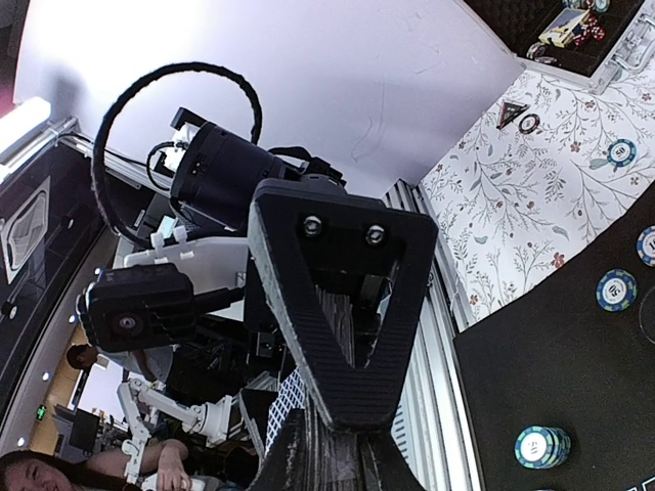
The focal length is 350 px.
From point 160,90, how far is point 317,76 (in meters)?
0.322

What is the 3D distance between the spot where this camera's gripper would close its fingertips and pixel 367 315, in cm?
7.5

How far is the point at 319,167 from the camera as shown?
0.277 metres

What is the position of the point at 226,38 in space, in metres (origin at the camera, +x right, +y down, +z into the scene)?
(-0.190, -0.379, 0.548)

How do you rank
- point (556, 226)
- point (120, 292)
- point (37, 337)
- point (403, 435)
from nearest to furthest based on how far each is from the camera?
1. point (120, 292)
2. point (556, 226)
3. point (403, 435)
4. point (37, 337)

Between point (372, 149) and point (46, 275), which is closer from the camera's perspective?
point (372, 149)

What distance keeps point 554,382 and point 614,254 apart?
146 millimetres

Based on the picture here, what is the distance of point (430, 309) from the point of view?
50.1 centimetres

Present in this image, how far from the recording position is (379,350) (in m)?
0.084

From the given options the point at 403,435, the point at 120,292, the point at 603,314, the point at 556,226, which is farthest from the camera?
the point at 403,435

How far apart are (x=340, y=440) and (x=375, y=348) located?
0.024 m

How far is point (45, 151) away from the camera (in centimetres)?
55.9

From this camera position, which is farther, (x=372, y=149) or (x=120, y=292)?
(x=372, y=149)

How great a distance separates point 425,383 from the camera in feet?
1.443

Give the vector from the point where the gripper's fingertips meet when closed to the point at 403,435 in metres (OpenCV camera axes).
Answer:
(0.100, 0.209, 0.329)

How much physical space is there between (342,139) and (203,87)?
0.303m

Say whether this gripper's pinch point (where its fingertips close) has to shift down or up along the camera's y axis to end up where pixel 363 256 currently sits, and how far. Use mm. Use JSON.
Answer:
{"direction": "up", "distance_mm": 48}

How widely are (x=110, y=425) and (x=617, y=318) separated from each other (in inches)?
138.46

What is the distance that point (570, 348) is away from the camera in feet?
0.929

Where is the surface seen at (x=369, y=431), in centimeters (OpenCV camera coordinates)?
(0.9, 4.2, 7.0)

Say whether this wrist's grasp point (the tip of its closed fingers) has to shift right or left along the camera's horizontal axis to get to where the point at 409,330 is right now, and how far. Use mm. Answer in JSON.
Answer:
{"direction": "right", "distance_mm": 20}

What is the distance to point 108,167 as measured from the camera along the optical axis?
2.288ft

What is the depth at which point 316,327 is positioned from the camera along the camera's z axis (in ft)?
0.279

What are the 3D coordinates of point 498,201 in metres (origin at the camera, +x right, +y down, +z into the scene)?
(0.248, -0.063, 0.469)

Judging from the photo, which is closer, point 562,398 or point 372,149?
point 562,398

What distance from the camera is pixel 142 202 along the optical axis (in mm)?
862

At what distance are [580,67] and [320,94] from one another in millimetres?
465
